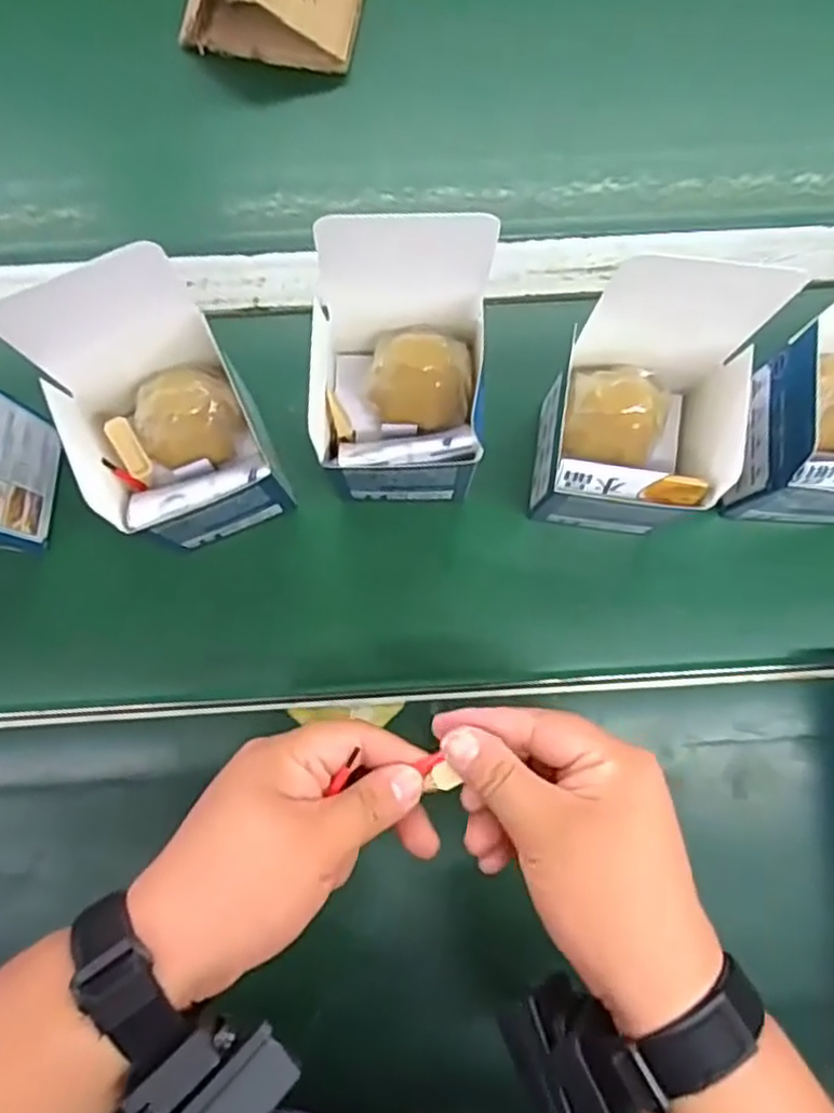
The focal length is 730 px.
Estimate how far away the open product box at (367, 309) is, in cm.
39.0
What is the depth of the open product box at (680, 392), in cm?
40.1
